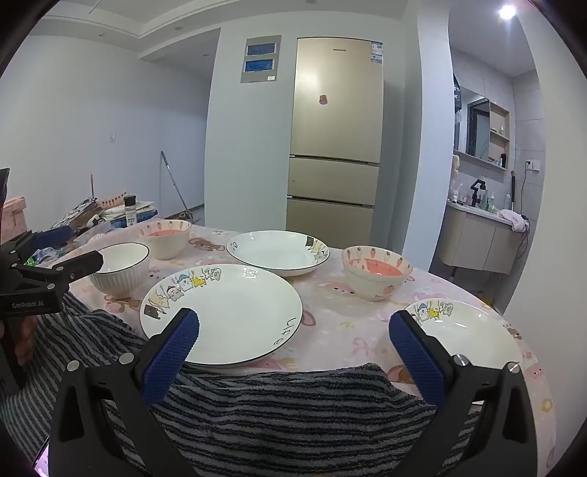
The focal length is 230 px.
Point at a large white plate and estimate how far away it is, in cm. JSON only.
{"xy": [288, 254], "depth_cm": 50.0}
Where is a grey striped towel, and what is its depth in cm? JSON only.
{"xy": [341, 423], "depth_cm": 11.3}
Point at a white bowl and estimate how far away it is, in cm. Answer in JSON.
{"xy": [117, 272], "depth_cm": 23.5}
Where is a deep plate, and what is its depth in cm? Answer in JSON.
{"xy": [465, 330], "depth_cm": 25.0}
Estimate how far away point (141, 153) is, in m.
2.291
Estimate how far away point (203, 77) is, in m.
2.839
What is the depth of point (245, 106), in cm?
166.2
